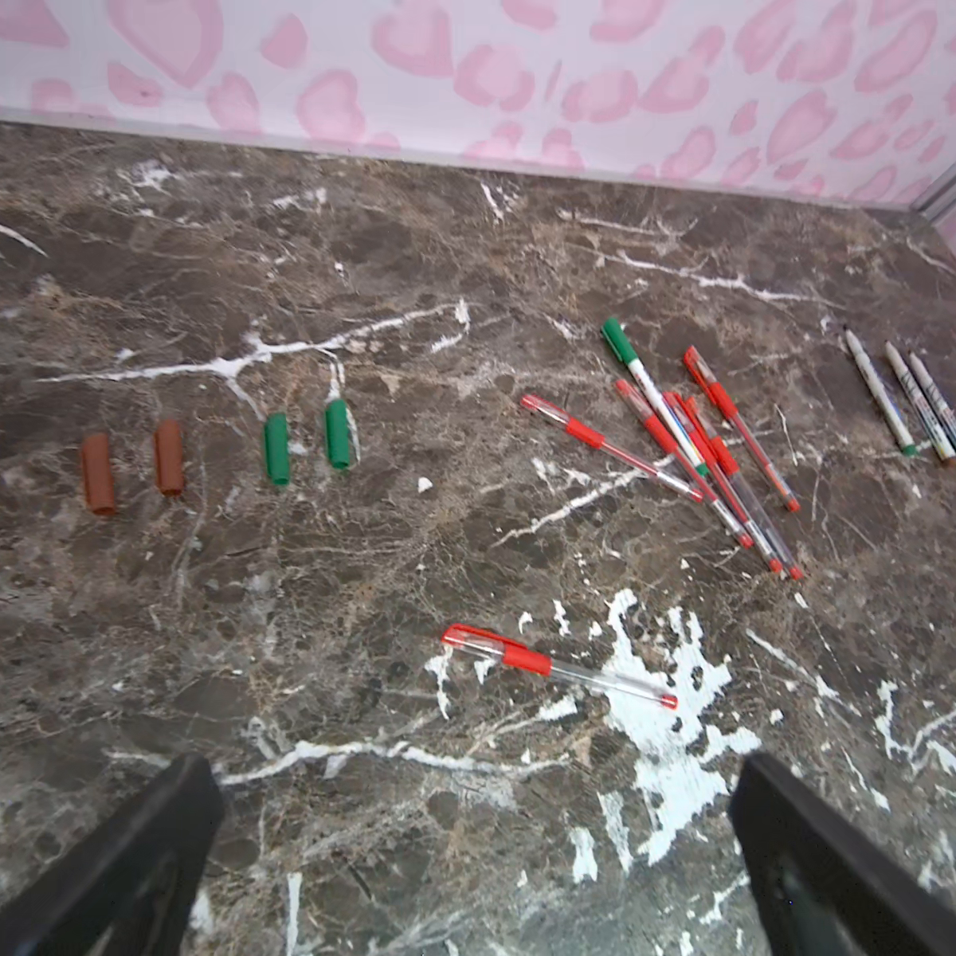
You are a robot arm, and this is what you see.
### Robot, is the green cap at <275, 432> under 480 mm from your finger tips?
yes

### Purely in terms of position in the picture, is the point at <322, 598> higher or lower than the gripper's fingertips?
higher

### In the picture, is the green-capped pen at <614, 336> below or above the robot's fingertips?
above

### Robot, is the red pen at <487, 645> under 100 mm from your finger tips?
no

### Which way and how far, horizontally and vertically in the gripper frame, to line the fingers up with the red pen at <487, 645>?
right by 13 mm / down by 132 mm

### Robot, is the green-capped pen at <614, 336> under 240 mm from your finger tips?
no

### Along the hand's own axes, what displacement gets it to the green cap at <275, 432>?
left by 113 mm / down by 35 mm / forward by 240 mm

